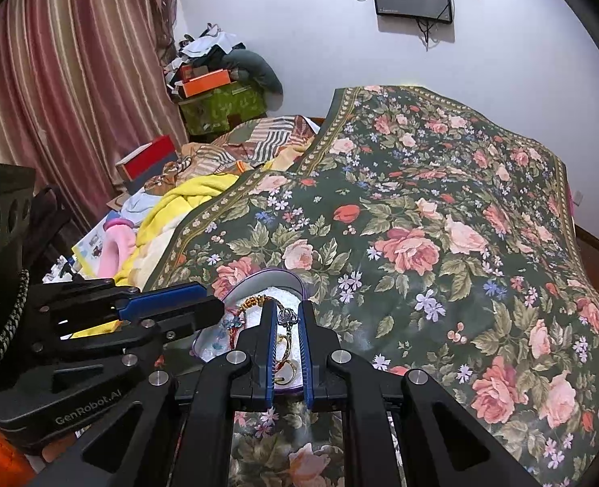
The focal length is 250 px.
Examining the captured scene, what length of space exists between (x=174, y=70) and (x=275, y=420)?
6.564ft

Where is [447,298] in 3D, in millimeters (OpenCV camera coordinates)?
(124, 45, 179)

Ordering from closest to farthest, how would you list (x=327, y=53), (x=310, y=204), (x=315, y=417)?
(x=315, y=417), (x=310, y=204), (x=327, y=53)

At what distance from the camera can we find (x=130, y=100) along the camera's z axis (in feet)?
3.944

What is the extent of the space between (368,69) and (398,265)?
1425mm

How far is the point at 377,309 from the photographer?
0.197m

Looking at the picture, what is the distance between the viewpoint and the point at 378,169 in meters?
0.482

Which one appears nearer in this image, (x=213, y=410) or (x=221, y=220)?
(x=213, y=410)

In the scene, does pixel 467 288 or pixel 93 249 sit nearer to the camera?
pixel 467 288

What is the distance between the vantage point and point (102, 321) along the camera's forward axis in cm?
11.0

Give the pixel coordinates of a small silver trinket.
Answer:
(286, 316)

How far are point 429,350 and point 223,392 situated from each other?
172 millimetres

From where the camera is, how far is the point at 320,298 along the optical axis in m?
0.219

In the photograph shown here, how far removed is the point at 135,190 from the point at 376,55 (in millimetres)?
1437

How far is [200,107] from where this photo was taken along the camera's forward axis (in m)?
1.330

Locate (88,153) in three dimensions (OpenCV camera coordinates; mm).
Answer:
(-1307, -578, 1065)

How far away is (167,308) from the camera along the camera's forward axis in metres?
0.116

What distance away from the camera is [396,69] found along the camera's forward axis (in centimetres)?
106.3
